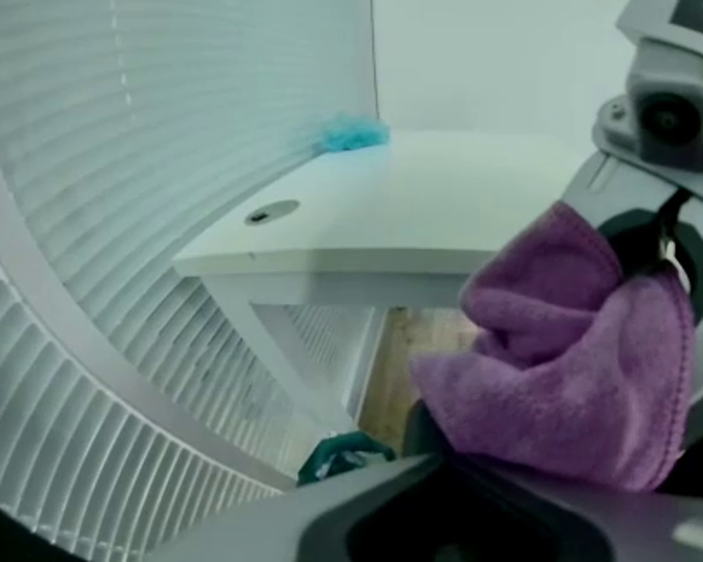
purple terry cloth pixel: (579,367)
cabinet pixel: No cabinet visible
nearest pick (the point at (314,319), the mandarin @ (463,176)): Not in frame
